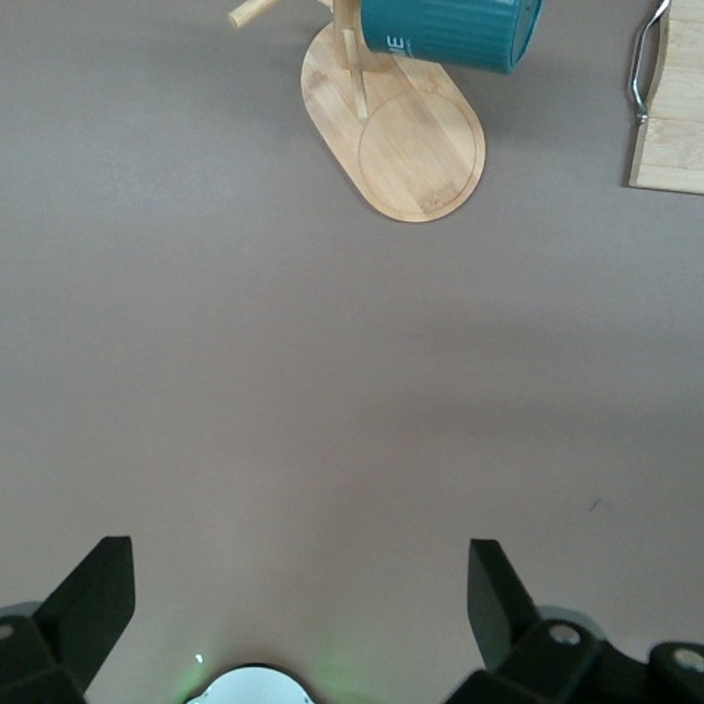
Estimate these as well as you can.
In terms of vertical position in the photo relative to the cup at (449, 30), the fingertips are further down.
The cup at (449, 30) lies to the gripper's right.
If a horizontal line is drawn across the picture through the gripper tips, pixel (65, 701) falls below it.
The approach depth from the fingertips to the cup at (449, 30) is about 19 cm.
